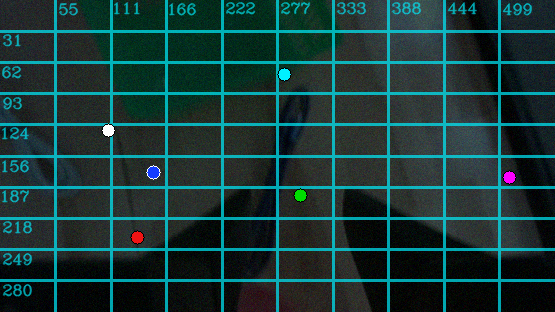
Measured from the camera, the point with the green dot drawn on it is 23.5 cm away.
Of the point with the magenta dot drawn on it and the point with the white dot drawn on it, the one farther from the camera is the point with the magenta dot drawn on it.
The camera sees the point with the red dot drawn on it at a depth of 20.4 cm.
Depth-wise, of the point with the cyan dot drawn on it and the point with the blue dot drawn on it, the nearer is the point with the blue dot drawn on it.
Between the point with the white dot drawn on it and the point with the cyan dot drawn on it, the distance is 14.7 cm.
